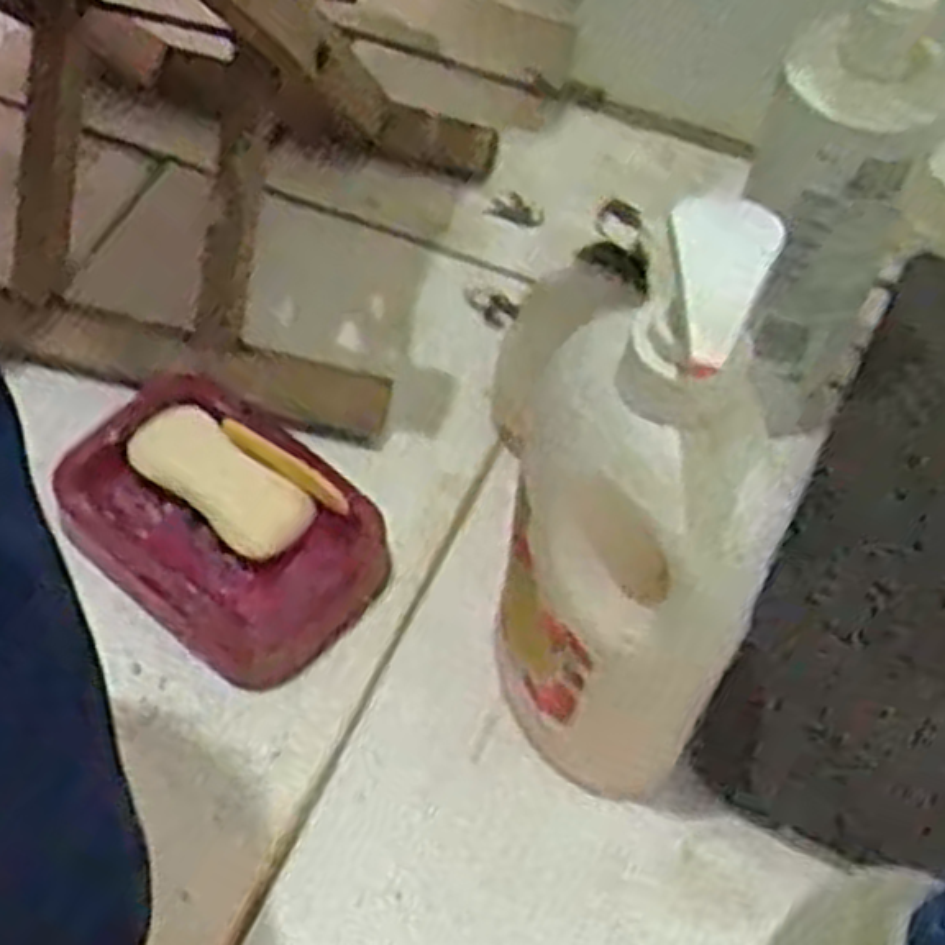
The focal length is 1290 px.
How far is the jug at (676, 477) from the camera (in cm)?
44.1
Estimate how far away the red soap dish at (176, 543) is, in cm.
58.3
